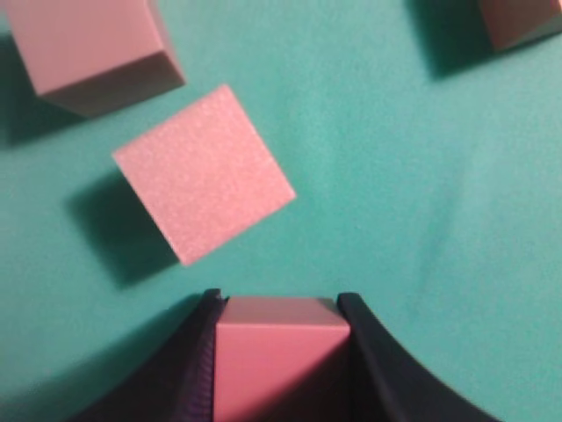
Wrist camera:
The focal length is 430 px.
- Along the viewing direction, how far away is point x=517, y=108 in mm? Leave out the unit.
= 131
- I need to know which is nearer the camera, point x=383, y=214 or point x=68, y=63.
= point x=68, y=63
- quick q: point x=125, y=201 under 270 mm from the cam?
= Yes.
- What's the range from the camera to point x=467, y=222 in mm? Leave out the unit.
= 130
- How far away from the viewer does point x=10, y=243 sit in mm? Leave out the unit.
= 121
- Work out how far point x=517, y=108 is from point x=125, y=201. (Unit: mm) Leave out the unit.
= 119
